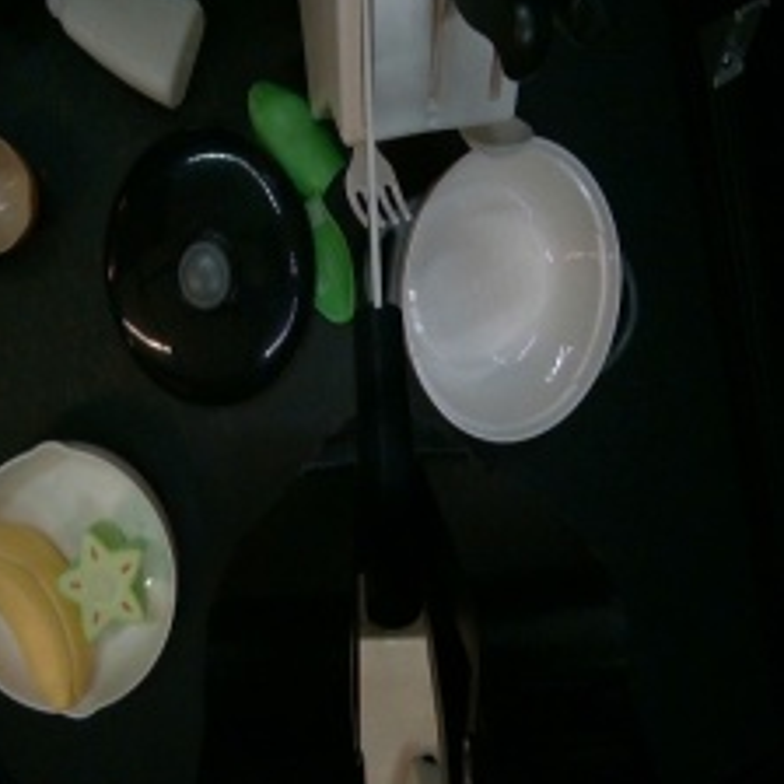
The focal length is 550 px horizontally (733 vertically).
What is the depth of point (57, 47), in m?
0.27
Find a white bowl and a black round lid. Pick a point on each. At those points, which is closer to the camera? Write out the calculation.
White bowl: pixel (509, 281), depth ≈ 32.2 cm
Black round lid: pixel (208, 257), depth ≈ 27.2 cm
Depths: 27.2 < 32.2
Closer to the camera: black round lid
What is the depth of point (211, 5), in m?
0.28
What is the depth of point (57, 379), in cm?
29.8
